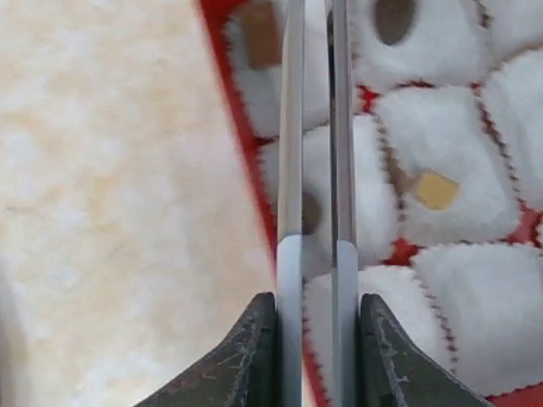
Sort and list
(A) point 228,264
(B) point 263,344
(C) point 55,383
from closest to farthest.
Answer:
(B) point 263,344 → (A) point 228,264 → (C) point 55,383

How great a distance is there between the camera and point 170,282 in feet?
1.225

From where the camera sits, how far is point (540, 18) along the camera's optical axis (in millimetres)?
310

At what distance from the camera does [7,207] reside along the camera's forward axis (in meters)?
0.407

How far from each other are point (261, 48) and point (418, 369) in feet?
0.903

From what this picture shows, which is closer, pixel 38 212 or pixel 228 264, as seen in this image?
pixel 228 264

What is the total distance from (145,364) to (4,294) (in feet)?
0.344

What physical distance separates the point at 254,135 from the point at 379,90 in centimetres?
7.2

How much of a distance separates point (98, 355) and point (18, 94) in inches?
6.83

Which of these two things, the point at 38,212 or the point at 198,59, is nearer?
the point at 198,59

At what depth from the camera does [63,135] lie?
39.8 cm

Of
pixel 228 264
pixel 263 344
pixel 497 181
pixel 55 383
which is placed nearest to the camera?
pixel 263 344

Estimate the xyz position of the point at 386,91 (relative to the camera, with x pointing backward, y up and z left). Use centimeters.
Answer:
(-32.8, 6.1, -6.3)

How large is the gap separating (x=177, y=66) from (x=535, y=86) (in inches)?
8.21

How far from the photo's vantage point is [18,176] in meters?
0.406

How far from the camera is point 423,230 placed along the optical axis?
0.317 metres

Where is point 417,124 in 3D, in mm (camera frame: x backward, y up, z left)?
(-327, 43, -80)

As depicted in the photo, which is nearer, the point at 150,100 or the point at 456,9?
the point at 456,9

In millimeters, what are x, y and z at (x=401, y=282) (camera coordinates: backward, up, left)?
(-312, -42, -69)

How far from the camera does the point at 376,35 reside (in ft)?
1.089

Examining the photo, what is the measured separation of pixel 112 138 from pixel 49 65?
65 mm

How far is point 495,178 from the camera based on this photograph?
0.319 meters

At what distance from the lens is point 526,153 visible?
316 millimetres
